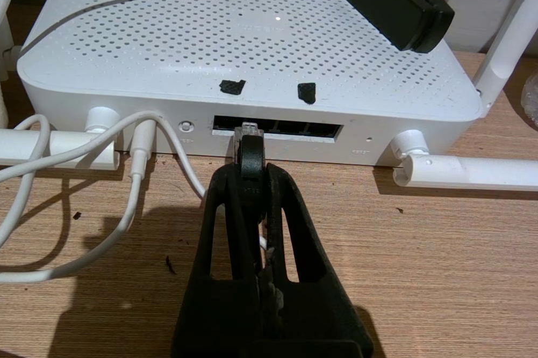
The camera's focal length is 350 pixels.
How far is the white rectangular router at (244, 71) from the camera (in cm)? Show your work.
Real size ≈ 19.7 cm
Opposite edges: (19, 59), (473, 85)
Size in the image = sqrt((473 - 19)^2 + (85 - 59)^2) = 455 px
Depth = focal length * real size / size in the image = 350 * 19.7 / 455 = 15.2 cm
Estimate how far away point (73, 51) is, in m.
0.14
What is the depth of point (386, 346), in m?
0.13
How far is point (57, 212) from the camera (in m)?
0.14
